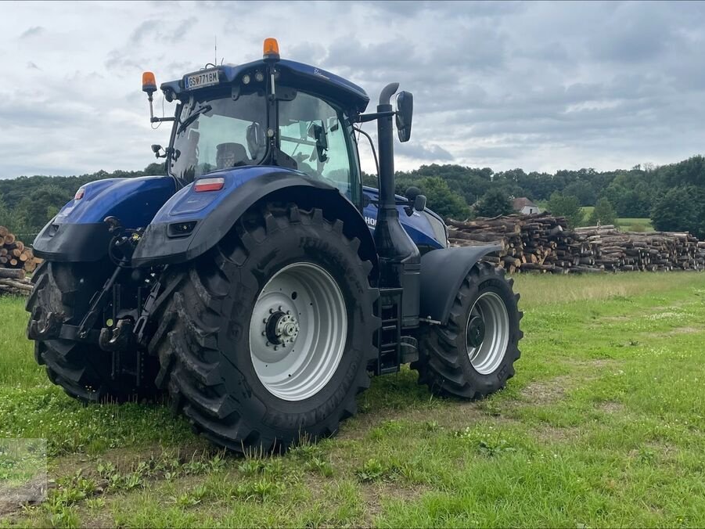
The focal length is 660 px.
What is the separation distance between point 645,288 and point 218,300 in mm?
18413

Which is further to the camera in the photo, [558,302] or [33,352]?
[558,302]

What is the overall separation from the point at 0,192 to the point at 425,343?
30.8 metres

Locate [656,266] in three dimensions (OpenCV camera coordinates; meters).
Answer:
(13.48, 0.09, 29.60)

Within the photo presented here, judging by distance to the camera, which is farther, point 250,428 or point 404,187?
point 404,187

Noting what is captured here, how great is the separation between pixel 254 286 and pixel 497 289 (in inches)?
124

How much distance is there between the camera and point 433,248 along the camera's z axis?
22.3ft

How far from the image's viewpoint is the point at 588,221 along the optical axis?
214ft

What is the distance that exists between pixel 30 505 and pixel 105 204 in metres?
2.21

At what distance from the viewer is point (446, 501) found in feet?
11.3

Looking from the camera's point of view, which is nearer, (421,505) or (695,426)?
(421,505)

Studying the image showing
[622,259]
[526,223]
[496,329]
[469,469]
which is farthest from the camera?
[622,259]

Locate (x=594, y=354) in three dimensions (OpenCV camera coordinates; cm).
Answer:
(313, 116, 860)

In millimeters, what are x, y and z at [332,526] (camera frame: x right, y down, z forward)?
(-98, 1294, 3241)

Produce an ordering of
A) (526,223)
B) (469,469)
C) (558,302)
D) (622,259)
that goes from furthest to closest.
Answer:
1. (622,259)
2. (526,223)
3. (558,302)
4. (469,469)

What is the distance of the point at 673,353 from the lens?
27.9 ft

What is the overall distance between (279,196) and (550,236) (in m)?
19.9

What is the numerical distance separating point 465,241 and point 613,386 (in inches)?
599

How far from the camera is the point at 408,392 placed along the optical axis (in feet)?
20.1

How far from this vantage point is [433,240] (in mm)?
6745

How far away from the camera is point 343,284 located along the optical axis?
478 centimetres

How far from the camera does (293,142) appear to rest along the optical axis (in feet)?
17.2

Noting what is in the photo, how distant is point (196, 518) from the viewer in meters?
3.22
